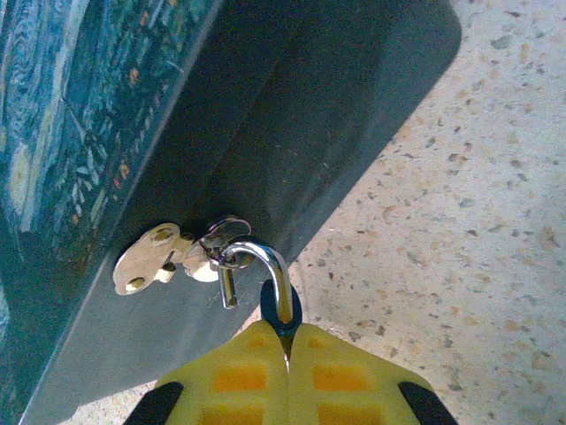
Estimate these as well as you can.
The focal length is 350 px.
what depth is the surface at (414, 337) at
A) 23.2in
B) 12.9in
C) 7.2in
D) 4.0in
D
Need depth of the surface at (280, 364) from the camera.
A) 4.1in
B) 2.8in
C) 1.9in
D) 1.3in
B
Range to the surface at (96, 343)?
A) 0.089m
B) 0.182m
A
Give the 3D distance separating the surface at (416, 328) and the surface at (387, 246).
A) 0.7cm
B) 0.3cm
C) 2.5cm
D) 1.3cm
C
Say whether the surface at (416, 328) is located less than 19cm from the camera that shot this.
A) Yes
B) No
A
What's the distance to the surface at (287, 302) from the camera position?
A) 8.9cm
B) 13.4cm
A
